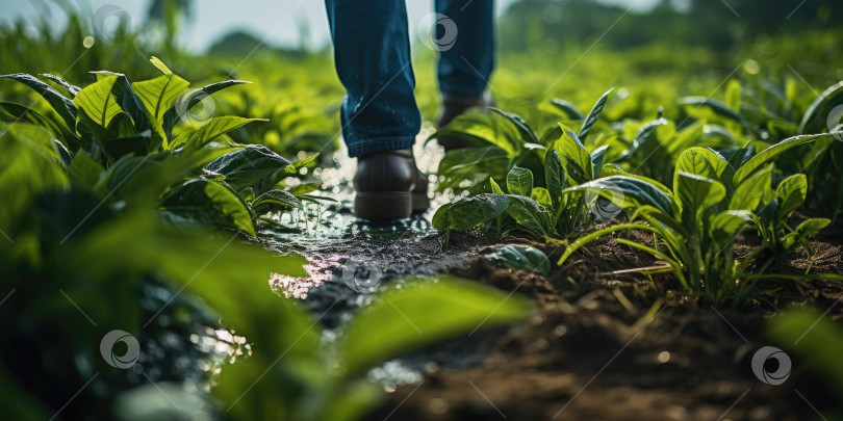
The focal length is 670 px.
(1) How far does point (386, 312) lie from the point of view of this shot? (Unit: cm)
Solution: ~48.6 cm
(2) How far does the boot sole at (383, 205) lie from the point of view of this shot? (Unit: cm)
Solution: ~100.7 cm
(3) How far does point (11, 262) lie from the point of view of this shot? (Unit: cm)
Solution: ~51.8 cm
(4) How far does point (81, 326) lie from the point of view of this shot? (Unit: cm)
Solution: ~51.0 cm
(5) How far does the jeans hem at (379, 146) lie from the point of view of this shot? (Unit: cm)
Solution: ~101.1 cm
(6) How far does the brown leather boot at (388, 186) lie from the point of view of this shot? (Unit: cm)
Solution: ~100.6 cm
